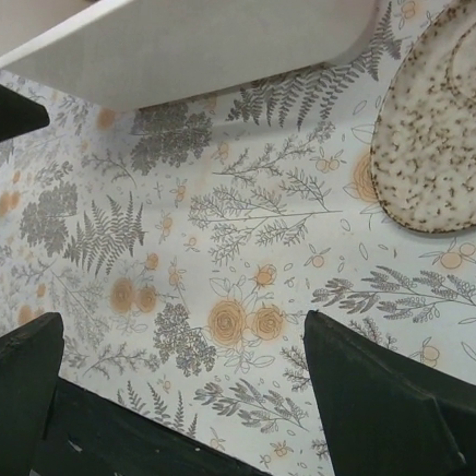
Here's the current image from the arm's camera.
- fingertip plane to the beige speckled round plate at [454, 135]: 15.8 centimetres
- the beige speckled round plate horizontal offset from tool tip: Right: 17.2 centimetres
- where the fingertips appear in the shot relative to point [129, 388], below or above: Above
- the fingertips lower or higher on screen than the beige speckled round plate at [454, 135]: Lower
